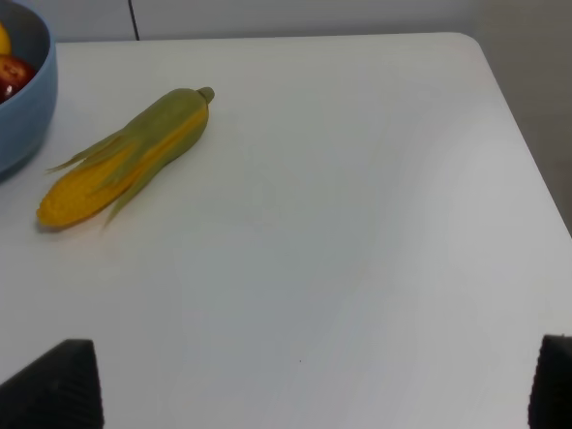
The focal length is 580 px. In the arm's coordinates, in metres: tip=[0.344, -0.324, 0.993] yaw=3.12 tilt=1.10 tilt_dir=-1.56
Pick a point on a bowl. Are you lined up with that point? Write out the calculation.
Bowl: at (25, 115)
Spot straight below the gripper: below the picture
Offset right in the picture ≈ -0.228 m
Offset up in the picture ≈ 0.313 m
Picture right, in the arm's axes = (cos(yaw), sin(yaw)) = (cos(3.12), sin(3.12)) = (-1.000, 0.022)
Picture up, in the arm's axes = (-sin(yaw), cos(yaw)) = (-0.022, -1.000)
Move = offset right × picture right + offset up × picture up = -0.228 × (-1.000, 0.022) + 0.313 × (-0.022, -1.000) = (0.221, -0.318) m
Target = tip + move = (0.344, -0.324) + (0.221, -0.318) = (0.565, -0.642) m
Distance to move = √(0.221² + (-0.318)²) = 0.387 m
Lined up (within 0.02 m)? 0.387 ≥ 0.02, so no
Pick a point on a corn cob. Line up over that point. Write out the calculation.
Corn cob: at (119, 165)
Spot straight below the gripper: below the picture
Offset right in the picture ≈ -0.168 m
Offset up in the picture ≈ 0.302 m
Picture right, in the arm's axes = (cos(yaw), sin(yaw)) = (cos(3.12), sin(3.12)) = (-1.000, 0.022)
Picture up, in the arm's axes = (-sin(yaw), cos(yaw)) = (-0.022, -1.000)
Move = offset right × picture right + offset up × picture up = -0.168 × (-1.000, 0.022) + 0.302 × (-0.022, -1.000) = (0.161, -0.306) m
Target = tip + move = (0.344, -0.324) + (0.161, -0.306) = (0.505, -0.630) m
Distance to move = √(0.161² + (-0.306)²) = 0.346 m
Lined up before the move (within 0.02 m)? 0.346 ≥ 0.02, so no
